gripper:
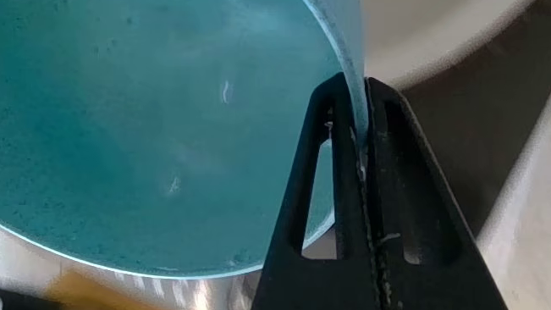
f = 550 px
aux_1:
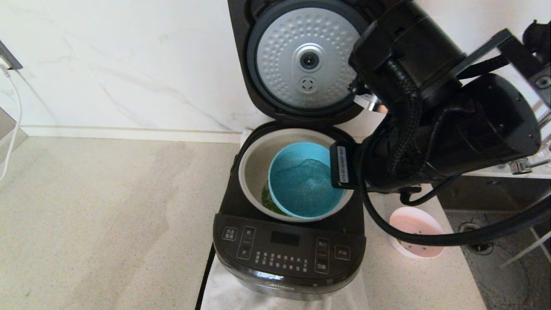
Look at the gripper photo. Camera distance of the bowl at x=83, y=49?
approx. 152 millimetres
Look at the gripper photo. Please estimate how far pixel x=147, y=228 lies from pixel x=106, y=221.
approx. 11 millimetres
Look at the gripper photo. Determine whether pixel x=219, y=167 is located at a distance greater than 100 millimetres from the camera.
yes
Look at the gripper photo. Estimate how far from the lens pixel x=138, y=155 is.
approx. 161 millimetres
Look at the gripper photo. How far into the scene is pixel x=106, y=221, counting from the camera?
approx. 152 millimetres
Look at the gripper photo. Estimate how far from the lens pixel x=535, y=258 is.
approx. 369 millimetres
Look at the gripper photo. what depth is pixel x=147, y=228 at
approx. 153 millimetres
